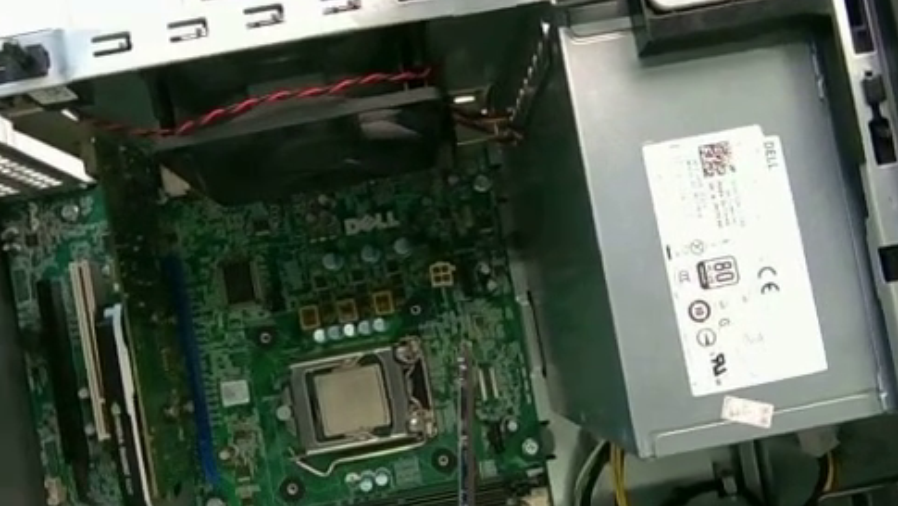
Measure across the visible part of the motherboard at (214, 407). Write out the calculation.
Physical size ≈ 24.3 cm
Endpoints: (36, 429), (529, 369)
Apparent size = √((529 - 36)² + (429 - 369)²) = 497 px
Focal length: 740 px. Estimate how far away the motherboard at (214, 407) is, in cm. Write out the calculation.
Depth = focal length · physical size / apparent size = 740 · 24.3 / 497 = 36.2 cm
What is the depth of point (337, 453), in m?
0.356
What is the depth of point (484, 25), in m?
0.225
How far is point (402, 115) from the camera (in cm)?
25.4
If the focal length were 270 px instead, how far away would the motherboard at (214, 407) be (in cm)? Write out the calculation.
Depth = focal length · physical size / apparent size = 270 · 24.3 / 497 = 13.2 cm
